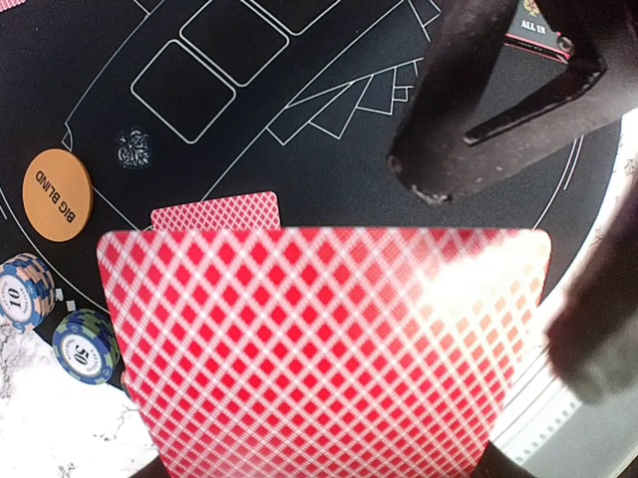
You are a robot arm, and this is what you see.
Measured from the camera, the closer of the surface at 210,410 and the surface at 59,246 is the surface at 210,410.
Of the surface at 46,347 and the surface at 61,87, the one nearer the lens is the surface at 61,87.
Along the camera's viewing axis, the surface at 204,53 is 5.2 inches out.
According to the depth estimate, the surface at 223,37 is 5.2 inches from the camera.
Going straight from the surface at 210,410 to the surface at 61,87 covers 7.0 inches.
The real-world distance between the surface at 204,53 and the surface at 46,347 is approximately 8.0 inches.
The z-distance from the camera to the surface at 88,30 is 4.7 inches.
